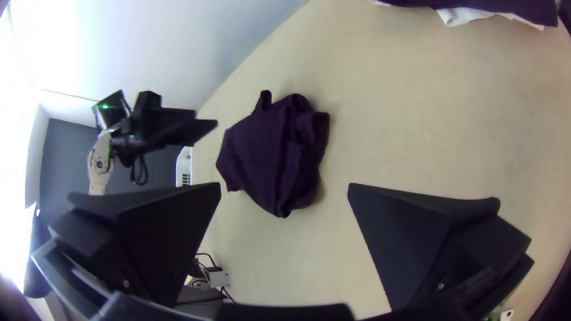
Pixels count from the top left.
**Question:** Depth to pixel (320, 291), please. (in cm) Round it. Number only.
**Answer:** 28

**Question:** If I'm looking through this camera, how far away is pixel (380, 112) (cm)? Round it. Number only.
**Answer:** 26

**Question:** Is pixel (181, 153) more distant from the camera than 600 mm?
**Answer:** yes

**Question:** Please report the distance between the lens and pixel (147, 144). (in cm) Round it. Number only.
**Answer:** 26

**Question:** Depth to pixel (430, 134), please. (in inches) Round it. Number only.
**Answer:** 8

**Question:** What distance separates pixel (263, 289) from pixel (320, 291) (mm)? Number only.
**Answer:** 184

